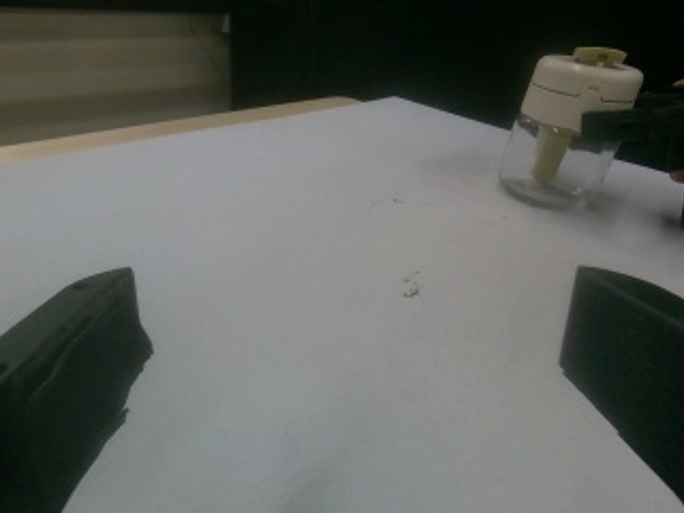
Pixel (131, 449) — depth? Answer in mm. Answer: 164 mm
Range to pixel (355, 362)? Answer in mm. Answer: 221 mm
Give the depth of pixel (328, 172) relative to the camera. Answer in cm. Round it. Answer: 42 cm
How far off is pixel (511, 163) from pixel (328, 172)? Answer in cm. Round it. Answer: 16 cm
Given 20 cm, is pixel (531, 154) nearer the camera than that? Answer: no
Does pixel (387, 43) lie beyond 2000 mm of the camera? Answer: no
